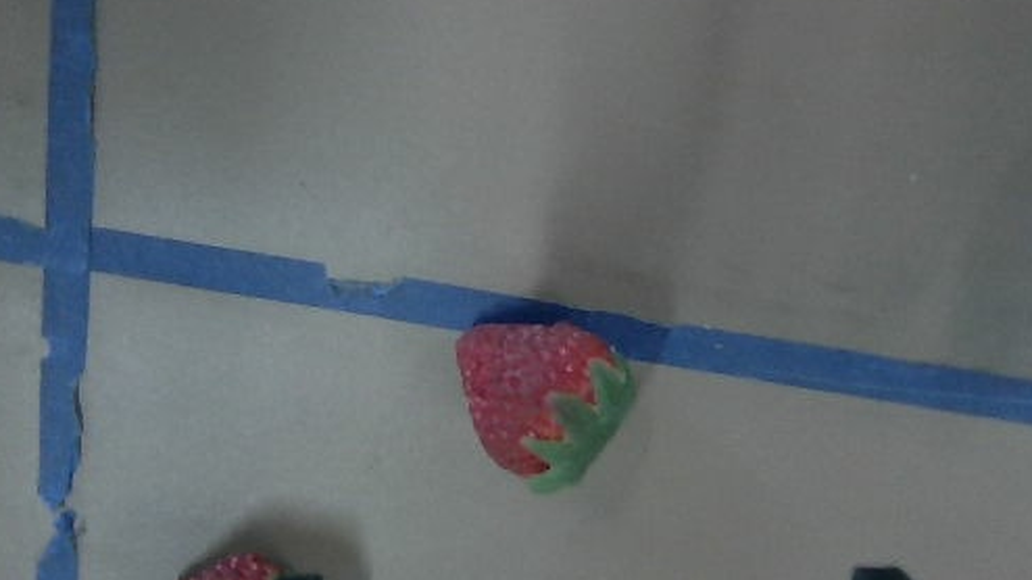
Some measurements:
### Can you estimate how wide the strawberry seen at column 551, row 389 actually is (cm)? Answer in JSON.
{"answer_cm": 3.6}

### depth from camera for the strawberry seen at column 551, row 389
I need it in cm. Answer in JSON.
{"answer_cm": 17.7}

